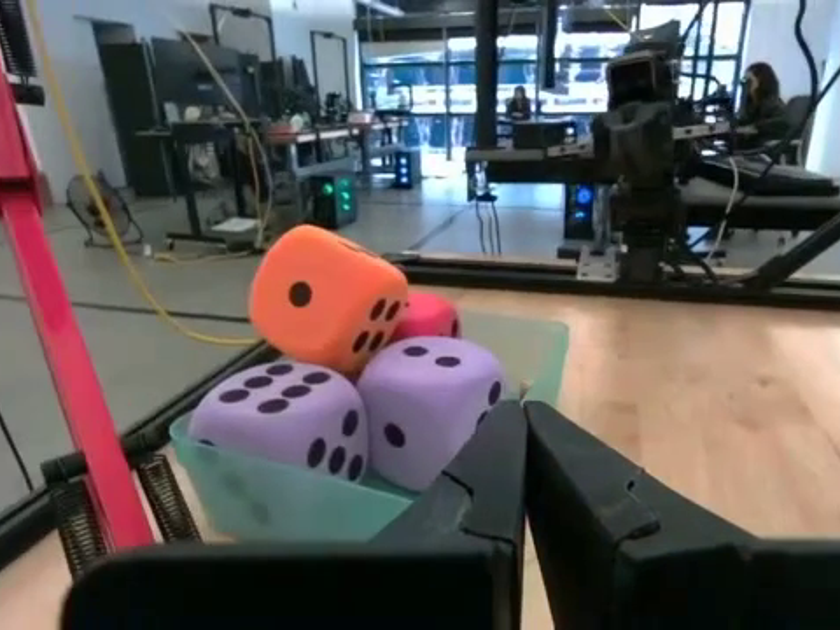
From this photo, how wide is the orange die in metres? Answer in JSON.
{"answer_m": 0.103}
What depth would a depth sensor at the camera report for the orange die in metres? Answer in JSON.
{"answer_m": 0.357}
